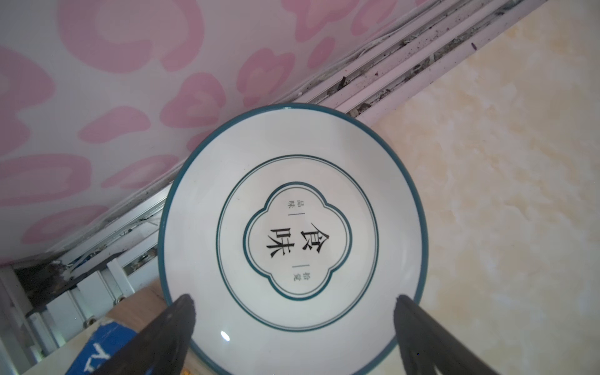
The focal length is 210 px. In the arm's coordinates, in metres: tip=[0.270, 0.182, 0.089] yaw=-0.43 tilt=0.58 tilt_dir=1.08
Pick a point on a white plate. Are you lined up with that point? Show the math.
White plate: at (292, 227)
Where the gripper would land: (286, 264)
Gap right in the image ~ 0.005 m
Gap up in the image ~ 0.029 m
Image right, in the arm's axes = (cos(yaw), sin(yaw)) = (cos(-0.43), sin(-0.43)) = (0.909, -0.417)
Image up, in the arm's axes = (-sin(yaw), cos(yaw)) = (0.417, 0.909)
Move = gap right * image right + gap up * image up = 0.005 * (0.909, -0.417) + 0.029 * (0.417, 0.909) = (0.017, 0.024) m
New position = tip + move = (0.270, 0.182) + (0.017, 0.024) = (0.287, 0.206) m
Distance to move = sqrt(0.017**2 + 0.024**2) = 0.029 m
Lined up (within 0.02 m)? 0.029 >= 0.02, so no
